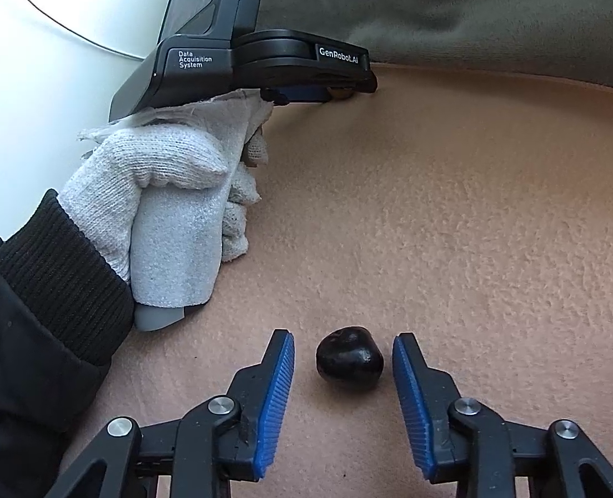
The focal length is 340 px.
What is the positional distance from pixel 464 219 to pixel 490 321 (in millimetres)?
54

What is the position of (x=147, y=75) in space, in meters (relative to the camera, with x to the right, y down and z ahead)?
(-0.061, -0.065, 0.108)

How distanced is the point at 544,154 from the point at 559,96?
0.063 m

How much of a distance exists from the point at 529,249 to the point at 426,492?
10.7 cm

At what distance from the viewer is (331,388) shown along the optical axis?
12.6 cm

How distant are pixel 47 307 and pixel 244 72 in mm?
134

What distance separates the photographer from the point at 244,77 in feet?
0.430

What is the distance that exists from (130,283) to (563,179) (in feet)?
0.736

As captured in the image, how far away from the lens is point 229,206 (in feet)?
0.568

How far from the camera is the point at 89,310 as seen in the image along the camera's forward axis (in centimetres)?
13.4

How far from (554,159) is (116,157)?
0.213 metres

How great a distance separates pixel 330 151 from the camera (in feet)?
0.718

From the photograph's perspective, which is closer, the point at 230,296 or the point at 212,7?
the point at 212,7

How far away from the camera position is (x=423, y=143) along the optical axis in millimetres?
190

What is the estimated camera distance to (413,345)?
0.104m

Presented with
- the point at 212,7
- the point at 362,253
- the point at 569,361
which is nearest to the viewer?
the point at 569,361

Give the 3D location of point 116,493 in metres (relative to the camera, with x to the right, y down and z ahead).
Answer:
(-0.039, 0.047, 0.046)

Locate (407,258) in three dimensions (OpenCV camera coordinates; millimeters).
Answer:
(45, 4, 149)

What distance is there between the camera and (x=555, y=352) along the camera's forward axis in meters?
0.097

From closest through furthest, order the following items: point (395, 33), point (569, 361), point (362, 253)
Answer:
point (569, 361), point (362, 253), point (395, 33)

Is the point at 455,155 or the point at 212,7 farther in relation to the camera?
the point at 455,155

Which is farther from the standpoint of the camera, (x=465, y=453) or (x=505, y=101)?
(x=505, y=101)

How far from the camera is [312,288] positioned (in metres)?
0.159
